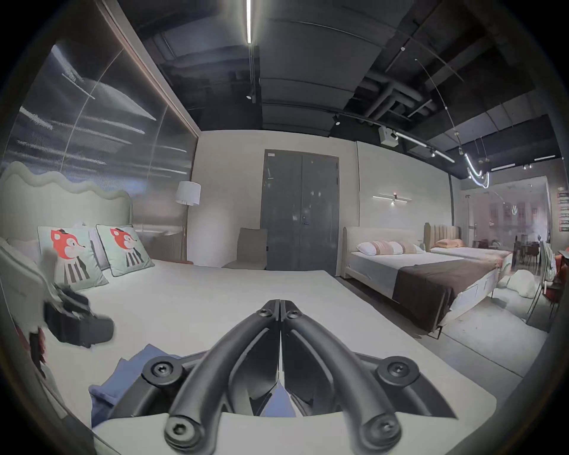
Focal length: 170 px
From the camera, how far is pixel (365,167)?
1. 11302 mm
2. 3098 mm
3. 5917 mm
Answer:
2
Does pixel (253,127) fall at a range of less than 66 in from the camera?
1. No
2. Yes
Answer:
1
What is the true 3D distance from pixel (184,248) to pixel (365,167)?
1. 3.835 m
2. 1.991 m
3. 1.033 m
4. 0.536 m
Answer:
1
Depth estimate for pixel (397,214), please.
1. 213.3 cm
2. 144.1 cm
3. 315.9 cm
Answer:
3
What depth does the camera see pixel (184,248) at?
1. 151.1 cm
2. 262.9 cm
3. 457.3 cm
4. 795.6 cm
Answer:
2
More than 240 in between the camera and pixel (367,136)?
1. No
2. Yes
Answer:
1
